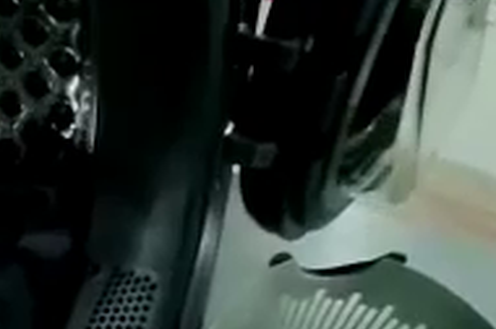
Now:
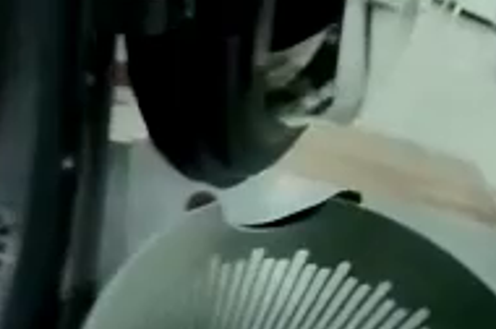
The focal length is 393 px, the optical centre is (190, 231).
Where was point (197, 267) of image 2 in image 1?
[271, 302]
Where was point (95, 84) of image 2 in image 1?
[219, 189]
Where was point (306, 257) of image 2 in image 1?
[358, 299]
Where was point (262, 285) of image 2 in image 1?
[321, 319]
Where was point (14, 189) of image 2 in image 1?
[162, 260]
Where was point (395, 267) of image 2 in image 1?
[430, 314]
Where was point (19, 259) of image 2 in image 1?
[162, 308]
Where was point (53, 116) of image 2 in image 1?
[190, 216]
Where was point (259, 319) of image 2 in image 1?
out of view
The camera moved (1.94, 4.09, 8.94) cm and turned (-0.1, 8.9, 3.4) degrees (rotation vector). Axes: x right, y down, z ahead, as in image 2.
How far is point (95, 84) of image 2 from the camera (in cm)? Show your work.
In image 1: (219, 189)
Lens distortion: too large to triangulate
Depth ≈ 17.8 cm
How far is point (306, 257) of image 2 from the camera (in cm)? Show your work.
In image 1: (358, 299)
Lens distortion: too large to triangulate
Depth ≈ 33.0 cm
